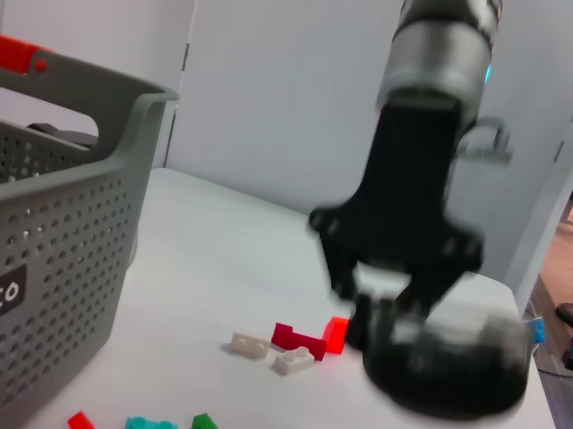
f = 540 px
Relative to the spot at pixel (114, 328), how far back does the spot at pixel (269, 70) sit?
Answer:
42.5 cm
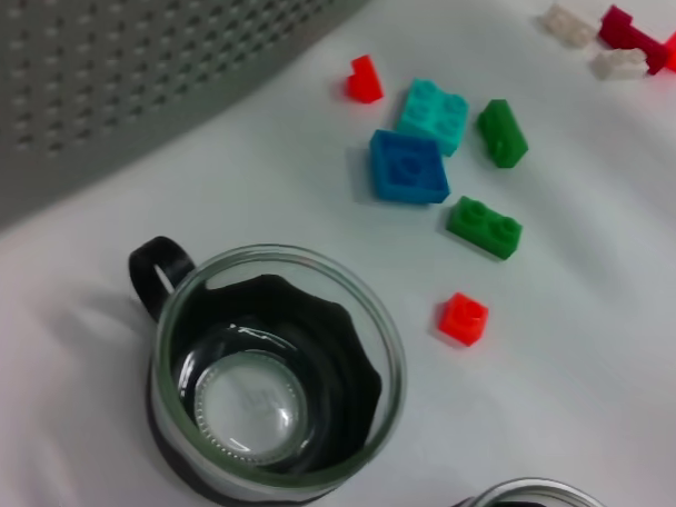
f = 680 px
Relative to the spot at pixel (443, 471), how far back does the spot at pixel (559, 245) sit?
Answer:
8.1 cm
